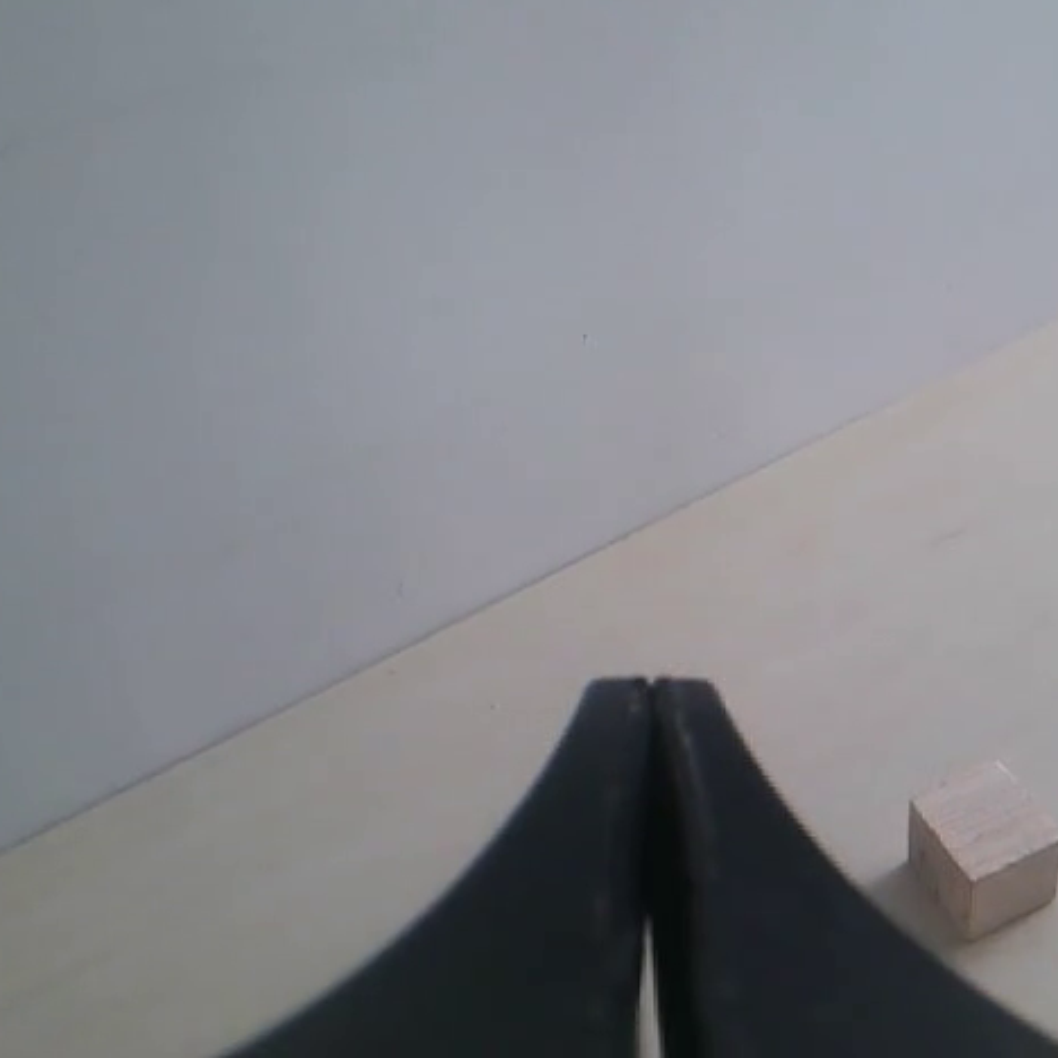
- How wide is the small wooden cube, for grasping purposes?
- approximately 6.7 cm
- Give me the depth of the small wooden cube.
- approximately 50.4 cm
